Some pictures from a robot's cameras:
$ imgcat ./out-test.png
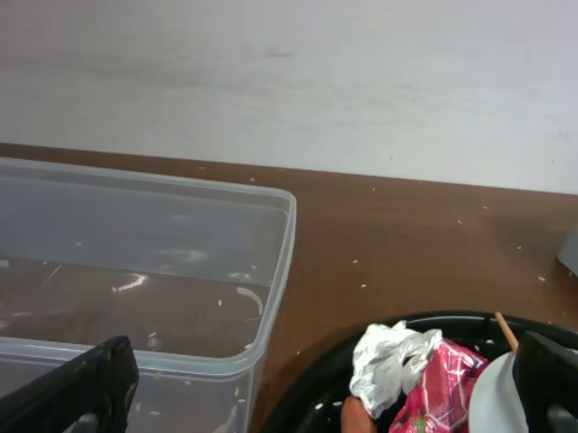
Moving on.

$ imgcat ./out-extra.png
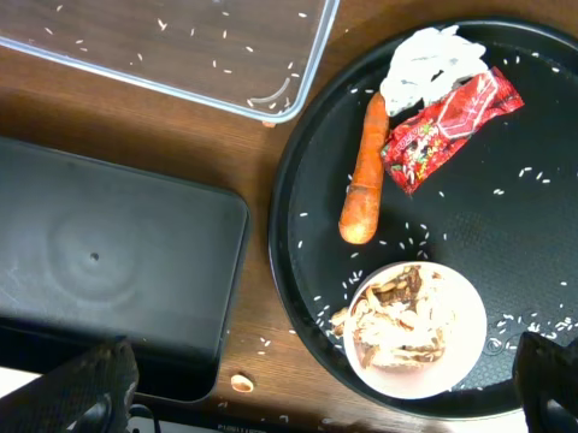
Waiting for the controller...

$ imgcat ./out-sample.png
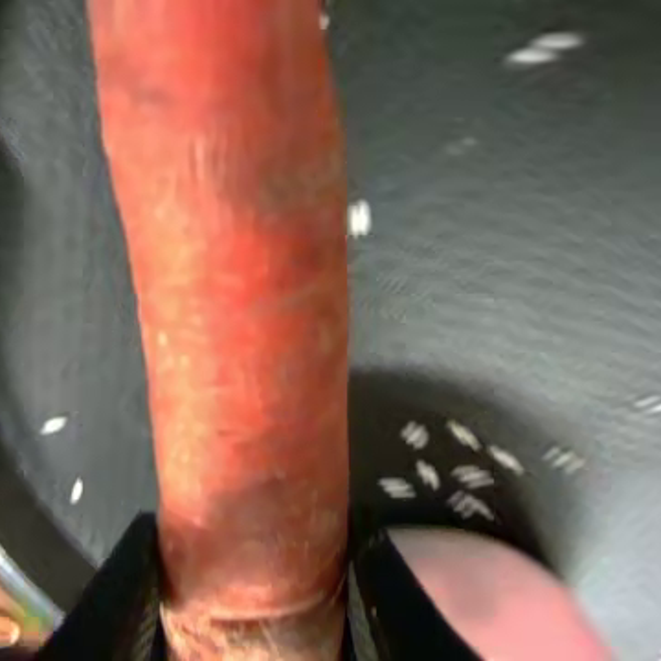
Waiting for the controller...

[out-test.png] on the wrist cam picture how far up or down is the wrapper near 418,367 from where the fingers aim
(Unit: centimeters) The wrapper near 418,367 is 14.5 cm down.
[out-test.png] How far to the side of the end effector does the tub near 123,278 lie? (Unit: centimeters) Around 19.2 cm to the left.
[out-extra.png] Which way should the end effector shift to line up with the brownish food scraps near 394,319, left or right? Right, as far as I can tell.
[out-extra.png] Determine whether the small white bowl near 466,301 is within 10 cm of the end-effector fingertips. no
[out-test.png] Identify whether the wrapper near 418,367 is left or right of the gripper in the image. My answer: right.
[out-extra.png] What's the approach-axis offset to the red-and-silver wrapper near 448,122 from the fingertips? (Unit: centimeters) It's 26.1 cm.
